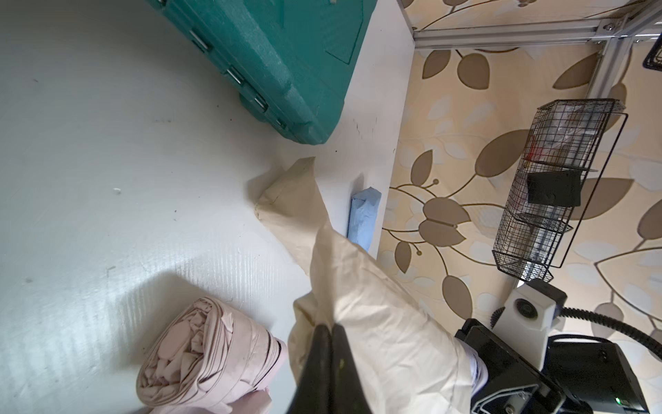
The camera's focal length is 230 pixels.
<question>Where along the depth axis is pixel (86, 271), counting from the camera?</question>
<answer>4.8 inches or so.</answer>
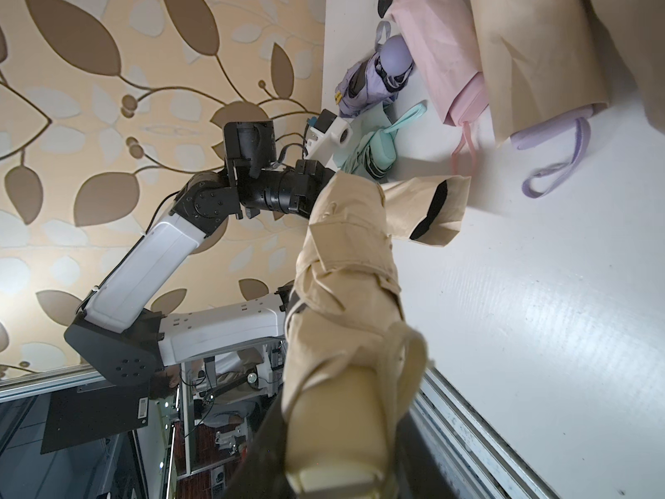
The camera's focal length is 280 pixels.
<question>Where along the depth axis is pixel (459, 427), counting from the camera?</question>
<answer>13.1 inches or so.</answer>
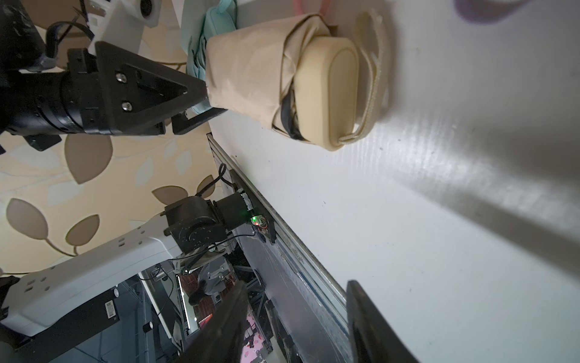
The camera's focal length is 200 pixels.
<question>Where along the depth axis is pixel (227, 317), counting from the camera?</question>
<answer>2.8 inches or so.</answer>
